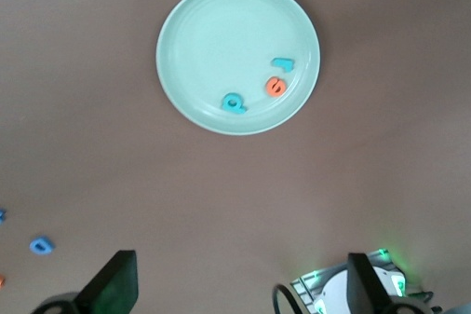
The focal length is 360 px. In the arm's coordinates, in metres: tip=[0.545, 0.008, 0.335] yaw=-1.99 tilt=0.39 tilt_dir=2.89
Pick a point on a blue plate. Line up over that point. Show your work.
Blue plate: at (236, 34)
Spot straight below the gripper: (239, 53)
Offset right in the image: about -0.001 m
Offset up in the image: about 0.022 m
Image right, in the arm's axes = (cos(yaw), sin(yaw)) = (cos(-1.99), sin(-1.99)) = (-0.407, -0.913)
Image up, in the arm's axes = (-sin(yaw), cos(yaw)) = (0.913, -0.407)
Move = offset right * image right + offset up * image up = -0.001 * (-0.407, -0.913) + 0.022 * (0.913, -0.407) = (0.020, -0.008) m
New position = tip + move = (0.545, 0.008) + (0.020, -0.008) = (0.565, 0.000) m
Length of the move = sqrt(0.020^2 + (-0.008)^2) = 0.022 m
Lined up before moving (within 0.02 m)? 0.022 >= 0.02, so no
